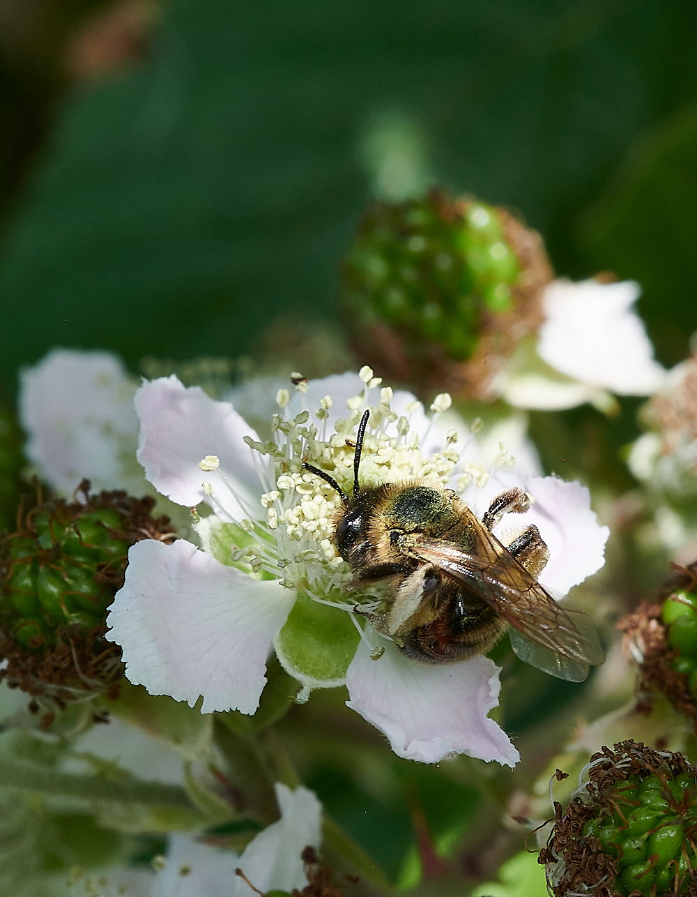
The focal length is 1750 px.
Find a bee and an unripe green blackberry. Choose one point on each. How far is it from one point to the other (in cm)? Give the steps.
Bee: pixel (456, 575), depth ≈ 7.7 cm
Unripe green blackberry: pixel (442, 290), depth ≈ 10.2 cm
Offset in the image plane ≈ 1.5 cm
Depth offset = 10.2 − 7.7 = 2.5 cm
Distance = √(offset in the image plane² + depth offset²) = √(1.5² + 2.5²) = 2.9 cm
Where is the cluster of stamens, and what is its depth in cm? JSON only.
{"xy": [316, 498], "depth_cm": 8.4}
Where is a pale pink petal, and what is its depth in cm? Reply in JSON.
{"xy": [196, 625], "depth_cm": 7.9}
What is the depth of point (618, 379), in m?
0.102
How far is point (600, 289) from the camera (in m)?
0.106
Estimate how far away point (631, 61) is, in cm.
13.2
